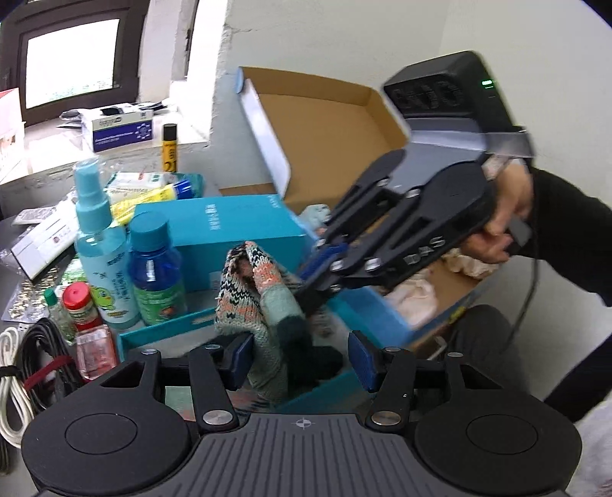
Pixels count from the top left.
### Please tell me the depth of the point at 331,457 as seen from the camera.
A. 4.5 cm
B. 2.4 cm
A

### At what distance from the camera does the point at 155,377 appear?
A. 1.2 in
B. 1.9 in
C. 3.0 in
C

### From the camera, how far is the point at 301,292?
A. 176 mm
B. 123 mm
A

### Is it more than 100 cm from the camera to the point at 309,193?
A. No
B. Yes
A

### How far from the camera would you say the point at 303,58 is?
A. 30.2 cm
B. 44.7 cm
B

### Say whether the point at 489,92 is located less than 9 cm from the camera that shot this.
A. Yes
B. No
B

